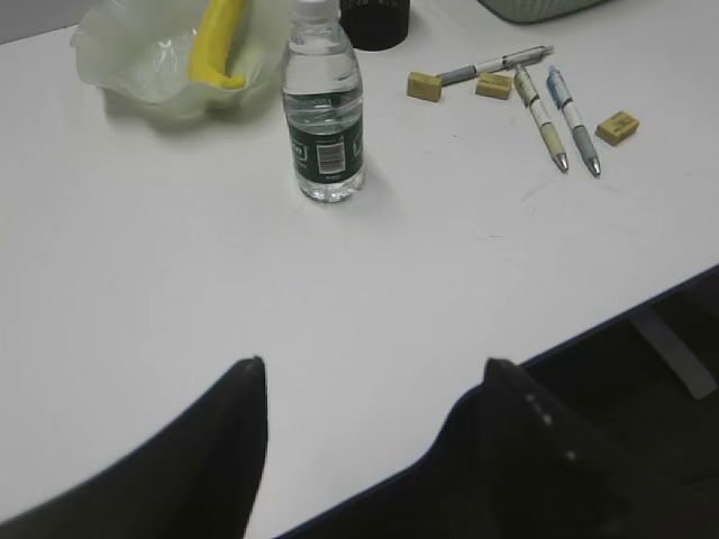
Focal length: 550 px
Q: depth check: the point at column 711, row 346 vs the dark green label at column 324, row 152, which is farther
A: Farther: the point at column 711, row 346
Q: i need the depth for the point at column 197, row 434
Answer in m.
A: The point at column 197, row 434 sits about 0.086 m away.
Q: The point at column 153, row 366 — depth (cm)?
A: Depth: 37.5 cm.
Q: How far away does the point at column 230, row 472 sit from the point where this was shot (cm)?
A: Maybe 9.4 cm.
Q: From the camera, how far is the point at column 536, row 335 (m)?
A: The depth is 0.381 m.
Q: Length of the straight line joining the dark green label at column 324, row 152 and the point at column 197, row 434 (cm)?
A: Close to 33.8 cm.
